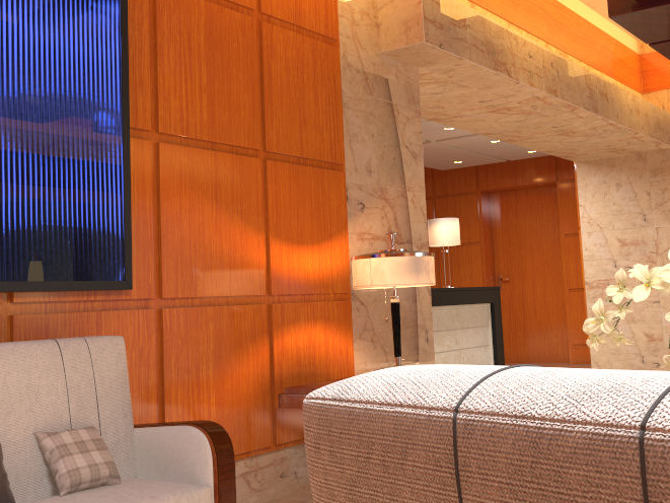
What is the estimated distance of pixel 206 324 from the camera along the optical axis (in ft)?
14.9

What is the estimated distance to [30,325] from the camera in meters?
3.72

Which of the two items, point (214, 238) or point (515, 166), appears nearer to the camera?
point (214, 238)

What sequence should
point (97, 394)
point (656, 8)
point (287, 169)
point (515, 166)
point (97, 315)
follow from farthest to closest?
point (515, 166) → point (656, 8) → point (287, 169) → point (97, 315) → point (97, 394)

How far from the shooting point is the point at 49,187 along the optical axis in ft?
12.4

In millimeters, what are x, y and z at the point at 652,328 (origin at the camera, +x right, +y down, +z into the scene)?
(3919, 945, 11045)

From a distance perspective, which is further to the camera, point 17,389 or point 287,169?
point 287,169

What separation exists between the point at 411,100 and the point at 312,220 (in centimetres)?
160

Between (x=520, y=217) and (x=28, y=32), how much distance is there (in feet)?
36.1

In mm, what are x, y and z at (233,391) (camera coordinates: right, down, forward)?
(-515, 713, 4660)

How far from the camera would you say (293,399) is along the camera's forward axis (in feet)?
15.2

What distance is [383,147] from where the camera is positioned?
20.0ft

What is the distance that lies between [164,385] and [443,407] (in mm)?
3813

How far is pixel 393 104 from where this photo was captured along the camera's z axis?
623 centimetres

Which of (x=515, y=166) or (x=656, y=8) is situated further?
(x=515, y=166)

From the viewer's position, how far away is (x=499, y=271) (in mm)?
14113

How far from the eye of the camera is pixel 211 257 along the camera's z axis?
4.59 meters

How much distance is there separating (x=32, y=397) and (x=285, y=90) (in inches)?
97.1

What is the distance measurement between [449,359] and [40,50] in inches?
270

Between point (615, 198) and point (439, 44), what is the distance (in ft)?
19.7

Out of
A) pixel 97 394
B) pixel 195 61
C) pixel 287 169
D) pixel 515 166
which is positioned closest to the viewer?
pixel 97 394

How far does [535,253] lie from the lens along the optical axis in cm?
1375

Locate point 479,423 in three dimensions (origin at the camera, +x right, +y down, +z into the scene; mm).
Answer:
(92, 109, 576)
